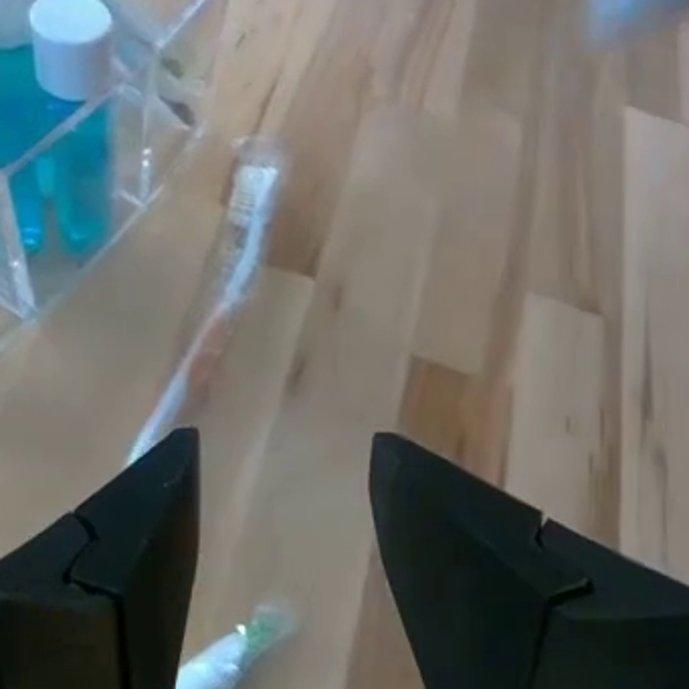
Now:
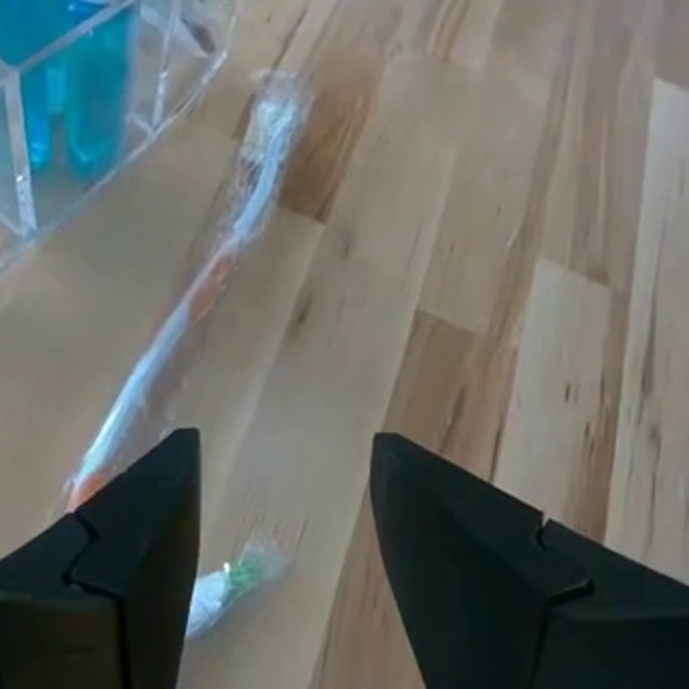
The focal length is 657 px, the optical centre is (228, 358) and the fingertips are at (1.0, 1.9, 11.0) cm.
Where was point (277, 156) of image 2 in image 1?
[262, 219]
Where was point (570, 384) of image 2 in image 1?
[570, 416]
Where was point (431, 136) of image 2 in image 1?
[411, 185]
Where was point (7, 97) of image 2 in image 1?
out of view
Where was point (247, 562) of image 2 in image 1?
[261, 622]
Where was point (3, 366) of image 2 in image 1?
[14, 444]
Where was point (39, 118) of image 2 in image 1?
[32, 203]
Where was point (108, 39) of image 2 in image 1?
[88, 132]
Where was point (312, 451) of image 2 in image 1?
[319, 501]
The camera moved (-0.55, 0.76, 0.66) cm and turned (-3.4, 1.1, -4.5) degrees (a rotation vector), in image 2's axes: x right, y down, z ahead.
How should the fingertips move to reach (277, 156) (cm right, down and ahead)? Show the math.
Match in image 1: (262, 219)
Lens distortion: small
Without the rotation = (262, 219) rotated by (3.4, -1.1, 4.5) degrees = (262, 181)
Shift in y = 181 - 156 = 25 px
Pixels from centre = 181 - 358 = -177 px
Depth = (focal length * move down - pixels from centre * move ahead) / shift = (657 * 0.76 - (-177) * 0.66) / 25 = (499.32 - (-116.82)) / 25 = 616.14 / 25 = 24.6 cm
Right of the camera = (x - centre x) * depth / focal length = (277 - 228) * 24.6 / 657 = 1.8 cm
Down from the camera = (y - centre y) * depth / focal length = (156 - 358) * 24.6 / 657 = -7.6 cm
From the fingertips = (right, down, depth) - fingertips = (1.8, -7.6, 24.6) - (1.0, 1.9, 11.0) = (0.8, -9.5, 13.6) cm
Between the fingers? no
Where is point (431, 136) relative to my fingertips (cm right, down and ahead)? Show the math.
Match in image 1: (411, 185)
Lens distortion: small
Without the rotation = (411, 185) rotated by (3.4, -1.1, 4.5) degrees = (415, 158)
Shift in y = 158 - 136 = 22 px
Pixels from centre = 158 - 358 = -200 px
Depth = (focal length * move down - pixels from centre * move ahead) / shift = (657 * 0.76 - (-200) * 0.66) / 22 = (499.32 - (-132)) / 22 = 631.32 / 22 = 28.7 cm
Right of the camera = (x - centre x) * depth / focal length = (431 - 228) * 28.7 / 657 = 8.9 cm
Down from the camera = (y - centre y) * depth / focal length = (136 - 358) * 28.7 / 657 = -9.7 cm
From the fingertips = (right, down, depth) - fingertips = (8.9, -9.7, 28.7) - (1.0, 1.9, 11.0) = (7.9, -11.6, 17.7) cm
Between the fingers? no
